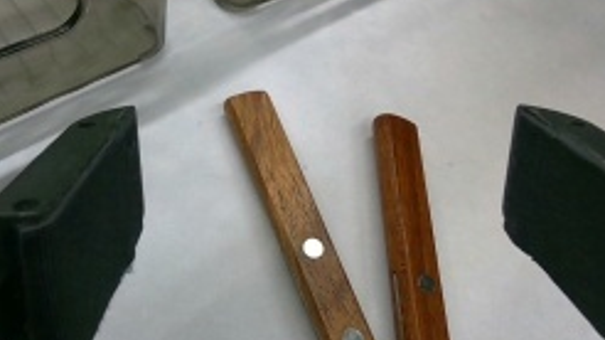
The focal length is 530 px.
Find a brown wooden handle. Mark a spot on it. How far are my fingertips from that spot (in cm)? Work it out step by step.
Where the fingertips would meet: at (331, 132), depth ~ 11.2 cm
Brown wooden handle: at (421, 333), depth ~ 14.2 cm
Ahead = object depth - fingertip depth = 14.2 - 11.2 = 3.0 cm
Right of the fingertips ~ 2.7 cm
Down from the fingertips ~ 5.6 cm
Distance = sqrt(ahead**2 + right**2 + down**2) = sqrt(3.0**2 + 2.7**2 + 5.6**2) = 6.9 cm
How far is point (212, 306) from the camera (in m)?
0.148
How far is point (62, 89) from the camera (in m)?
0.174
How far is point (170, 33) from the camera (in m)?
0.209
